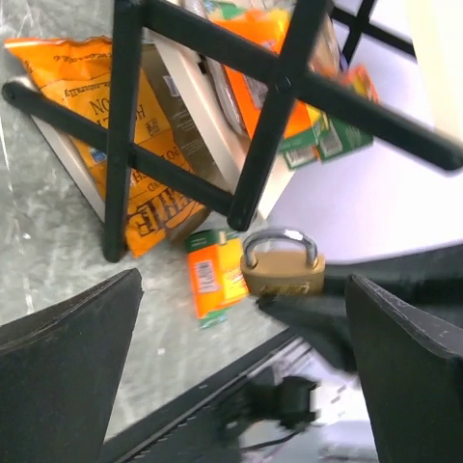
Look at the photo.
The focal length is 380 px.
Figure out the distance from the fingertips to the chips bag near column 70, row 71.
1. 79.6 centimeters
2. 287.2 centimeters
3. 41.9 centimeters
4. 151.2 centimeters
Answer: 3
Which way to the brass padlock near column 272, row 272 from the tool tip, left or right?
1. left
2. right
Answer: 2
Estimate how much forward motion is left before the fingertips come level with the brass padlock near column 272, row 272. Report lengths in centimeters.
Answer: 1.1 centimeters
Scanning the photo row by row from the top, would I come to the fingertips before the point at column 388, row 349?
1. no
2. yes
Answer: 2
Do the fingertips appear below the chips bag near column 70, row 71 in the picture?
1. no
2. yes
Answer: 2
